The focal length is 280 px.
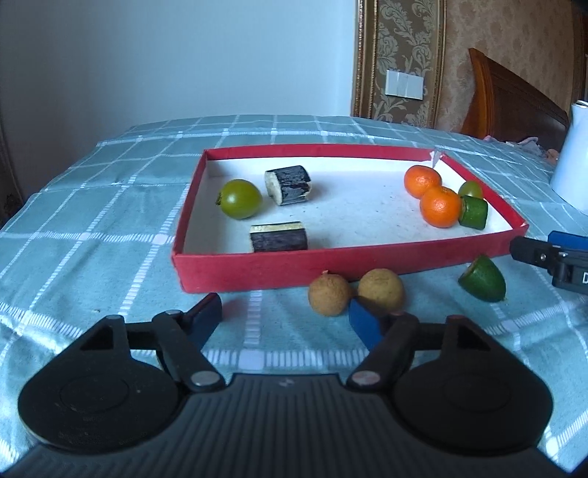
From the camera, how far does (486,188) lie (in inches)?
9.87

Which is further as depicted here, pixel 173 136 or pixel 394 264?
pixel 173 136

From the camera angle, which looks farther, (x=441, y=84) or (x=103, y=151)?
(x=441, y=84)

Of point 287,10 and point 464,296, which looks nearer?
point 464,296

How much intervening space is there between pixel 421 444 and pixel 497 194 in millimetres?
298

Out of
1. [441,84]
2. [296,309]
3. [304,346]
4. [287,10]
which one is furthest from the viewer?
[441,84]

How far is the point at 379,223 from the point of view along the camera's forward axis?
9.29 inches

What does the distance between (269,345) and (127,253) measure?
0.460 ft

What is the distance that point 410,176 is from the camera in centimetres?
27.2

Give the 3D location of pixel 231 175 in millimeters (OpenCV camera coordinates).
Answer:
(-61, -63, 298)

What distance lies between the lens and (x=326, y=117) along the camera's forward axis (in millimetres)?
585

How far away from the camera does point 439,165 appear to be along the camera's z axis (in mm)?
330

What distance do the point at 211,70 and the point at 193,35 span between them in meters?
0.127

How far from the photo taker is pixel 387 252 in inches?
6.44

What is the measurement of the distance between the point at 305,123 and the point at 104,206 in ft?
1.363

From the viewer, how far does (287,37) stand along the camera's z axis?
26.41 inches

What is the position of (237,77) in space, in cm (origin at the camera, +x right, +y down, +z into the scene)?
(-14.5, -45.6, 70.8)

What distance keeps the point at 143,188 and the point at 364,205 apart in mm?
245

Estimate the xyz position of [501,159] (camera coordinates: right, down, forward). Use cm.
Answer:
(50.8, -17.4, 48.1)

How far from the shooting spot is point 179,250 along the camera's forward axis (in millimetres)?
157

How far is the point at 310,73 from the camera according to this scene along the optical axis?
755mm

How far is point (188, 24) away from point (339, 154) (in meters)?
0.655

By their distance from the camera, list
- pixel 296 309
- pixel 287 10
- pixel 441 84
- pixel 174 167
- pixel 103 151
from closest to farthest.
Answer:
pixel 296 309
pixel 174 167
pixel 103 151
pixel 287 10
pixel 441 84
